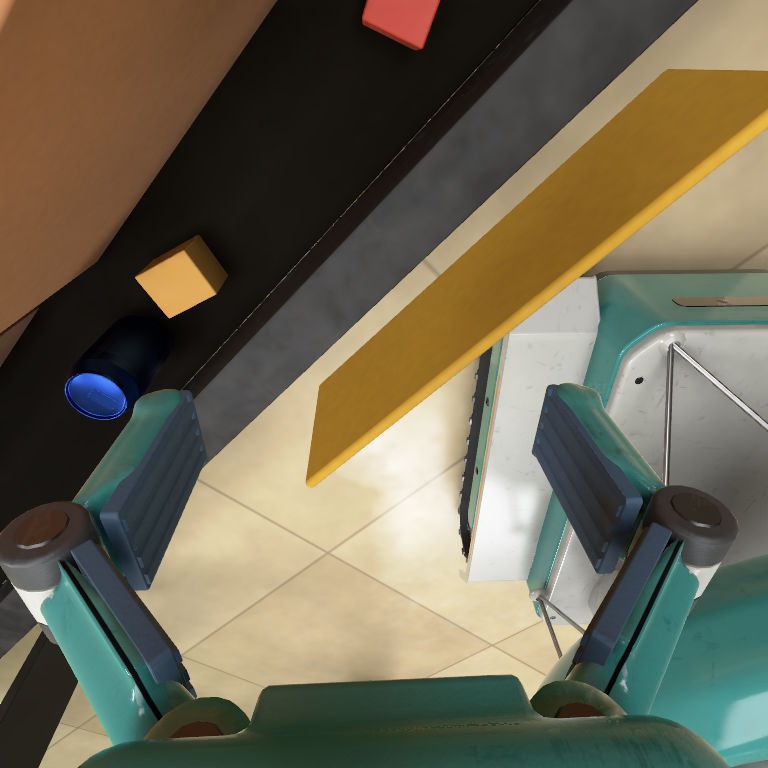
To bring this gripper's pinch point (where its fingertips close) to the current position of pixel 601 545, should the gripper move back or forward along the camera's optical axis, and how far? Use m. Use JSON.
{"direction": "back", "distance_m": 0.032}

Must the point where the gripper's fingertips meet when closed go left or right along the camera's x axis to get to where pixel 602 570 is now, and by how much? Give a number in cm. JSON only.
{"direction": "right", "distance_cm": 5.2}

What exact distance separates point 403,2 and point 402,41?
0.028 metres

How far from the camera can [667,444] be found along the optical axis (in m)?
0.439

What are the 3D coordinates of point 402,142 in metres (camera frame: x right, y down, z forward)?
(0.017, -0.225, 0.441)

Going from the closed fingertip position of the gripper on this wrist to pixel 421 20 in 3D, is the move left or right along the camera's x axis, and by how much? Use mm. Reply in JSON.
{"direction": "right", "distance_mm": 31}

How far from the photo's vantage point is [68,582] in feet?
0.260

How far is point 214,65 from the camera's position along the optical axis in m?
0.354

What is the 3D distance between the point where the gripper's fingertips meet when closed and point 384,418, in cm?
5.8

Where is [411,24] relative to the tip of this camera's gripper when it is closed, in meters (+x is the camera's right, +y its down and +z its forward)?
(0.024, -0.278, 0.216)

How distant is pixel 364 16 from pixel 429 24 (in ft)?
0.159

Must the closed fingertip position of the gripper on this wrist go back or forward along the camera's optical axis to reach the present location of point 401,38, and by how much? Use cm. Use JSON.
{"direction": "forward", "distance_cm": 22.2}

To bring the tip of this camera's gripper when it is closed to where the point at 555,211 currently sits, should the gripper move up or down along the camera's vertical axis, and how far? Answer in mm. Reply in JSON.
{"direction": "up", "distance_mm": 80}

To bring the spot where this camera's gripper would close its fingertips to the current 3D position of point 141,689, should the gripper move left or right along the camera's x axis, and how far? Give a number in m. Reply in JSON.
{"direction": "left", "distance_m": 0.031}

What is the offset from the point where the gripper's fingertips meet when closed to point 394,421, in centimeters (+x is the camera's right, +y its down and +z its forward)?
(0.8, 0.5, 5.7)

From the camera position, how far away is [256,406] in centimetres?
48.3

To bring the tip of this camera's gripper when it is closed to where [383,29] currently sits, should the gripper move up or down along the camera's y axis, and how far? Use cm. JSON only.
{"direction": "up", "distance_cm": 27.6}

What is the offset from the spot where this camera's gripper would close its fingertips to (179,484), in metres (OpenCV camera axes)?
(-0.047, 0.014, -0.019)

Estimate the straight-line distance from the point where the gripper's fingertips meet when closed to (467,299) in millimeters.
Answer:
90

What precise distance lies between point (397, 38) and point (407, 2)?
2.5cm
